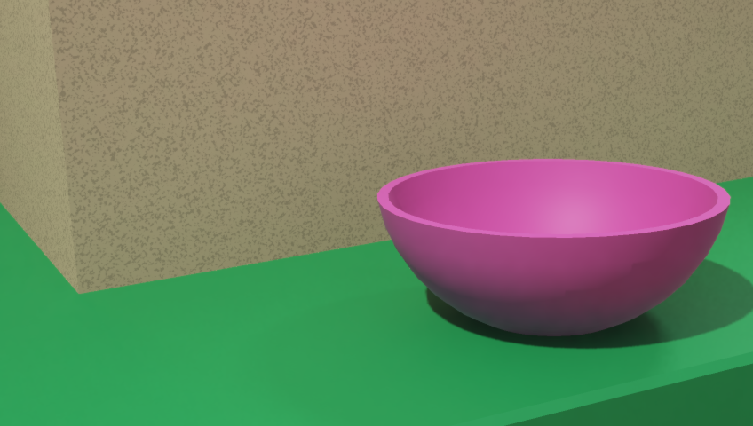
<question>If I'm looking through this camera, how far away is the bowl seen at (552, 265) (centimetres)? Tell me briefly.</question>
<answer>Around 23.5cm.</answer>
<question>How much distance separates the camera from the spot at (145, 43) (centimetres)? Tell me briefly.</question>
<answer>30.5cm or so.</answer>
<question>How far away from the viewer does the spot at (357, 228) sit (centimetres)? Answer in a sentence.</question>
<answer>It's about 35.2cm away.</answer>
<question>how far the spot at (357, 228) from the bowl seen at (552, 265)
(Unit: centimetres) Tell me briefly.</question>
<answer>Straight line: 12.6cm.</answer>
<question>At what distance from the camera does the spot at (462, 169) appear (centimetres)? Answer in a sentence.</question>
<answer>I'd say 31.3cm.</answer>
